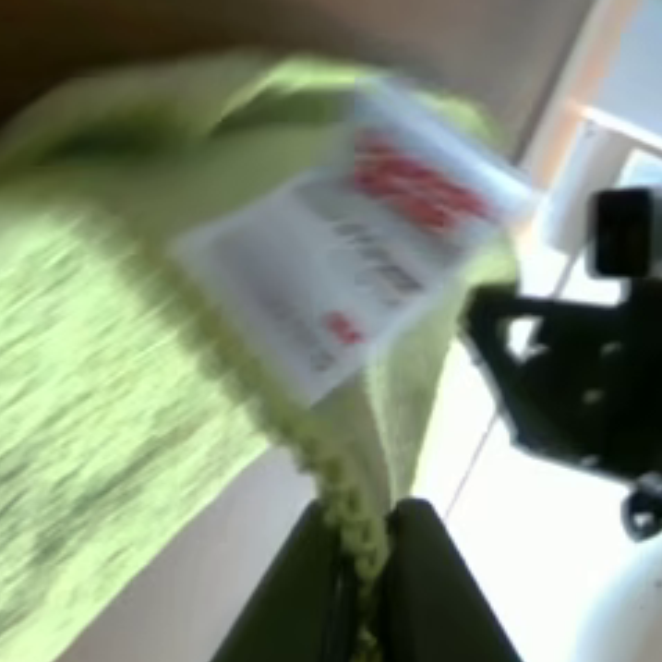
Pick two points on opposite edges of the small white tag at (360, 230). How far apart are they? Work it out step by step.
Real span ≈ 3.0 cm
Endpoints: (311, 172), (424, 305)
Apparent span = sqrt((424 - 311)^2 + (305 - 172)^2) = 175 px
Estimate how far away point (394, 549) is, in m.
0.079
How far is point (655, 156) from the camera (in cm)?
328.3
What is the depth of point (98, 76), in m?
0.120
